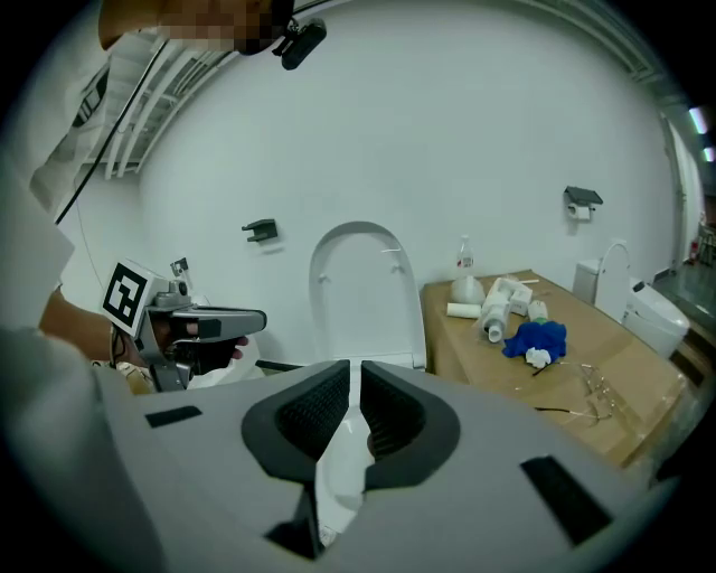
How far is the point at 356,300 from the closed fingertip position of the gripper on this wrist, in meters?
0.47

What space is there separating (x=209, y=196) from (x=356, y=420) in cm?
154.5

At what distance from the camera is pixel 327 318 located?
1.993 ft

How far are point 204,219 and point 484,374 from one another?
1.66m

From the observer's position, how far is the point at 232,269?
101.0 cm

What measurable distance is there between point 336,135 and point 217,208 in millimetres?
894

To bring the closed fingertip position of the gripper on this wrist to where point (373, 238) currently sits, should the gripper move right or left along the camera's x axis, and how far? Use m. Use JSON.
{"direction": "right", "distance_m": 0.065}

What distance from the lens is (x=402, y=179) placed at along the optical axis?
63.9 centimetres

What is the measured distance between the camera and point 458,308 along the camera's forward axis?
46.5cm

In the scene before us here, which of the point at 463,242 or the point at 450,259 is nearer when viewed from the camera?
the point at 463,242

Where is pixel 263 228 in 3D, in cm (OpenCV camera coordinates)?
(-49.9, -28.6, 82.9)

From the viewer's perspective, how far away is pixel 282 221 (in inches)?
32.45

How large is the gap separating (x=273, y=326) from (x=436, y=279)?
3.441 feet

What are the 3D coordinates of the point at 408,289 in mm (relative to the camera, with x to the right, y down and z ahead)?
(174, 26, 534)

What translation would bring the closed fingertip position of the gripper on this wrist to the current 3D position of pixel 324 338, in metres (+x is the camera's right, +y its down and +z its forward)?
(-0.107, 0.161, 0.500)

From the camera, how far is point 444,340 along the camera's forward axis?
1.365ft

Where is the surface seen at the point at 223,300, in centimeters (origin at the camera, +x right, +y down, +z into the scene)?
(-104.4, 15.1, 113.0)

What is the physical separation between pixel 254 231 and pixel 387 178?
750 mm

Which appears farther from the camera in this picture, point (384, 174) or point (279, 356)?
point (279, 356)

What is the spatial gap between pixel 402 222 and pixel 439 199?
18.6 cm

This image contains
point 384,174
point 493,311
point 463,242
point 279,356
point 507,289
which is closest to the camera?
point 493,311

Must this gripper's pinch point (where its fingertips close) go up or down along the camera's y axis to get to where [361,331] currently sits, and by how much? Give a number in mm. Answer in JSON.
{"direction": "down", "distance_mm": 129}

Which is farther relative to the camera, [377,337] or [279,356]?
[279,356]

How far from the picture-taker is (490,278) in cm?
65.2

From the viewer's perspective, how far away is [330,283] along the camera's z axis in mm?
588

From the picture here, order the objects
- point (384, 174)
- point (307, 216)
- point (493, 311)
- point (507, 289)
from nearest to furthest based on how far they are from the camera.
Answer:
point (493, 311) → point (507, 289) → point (384, 174) → point (307, 216)

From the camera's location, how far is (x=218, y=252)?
99.9cm
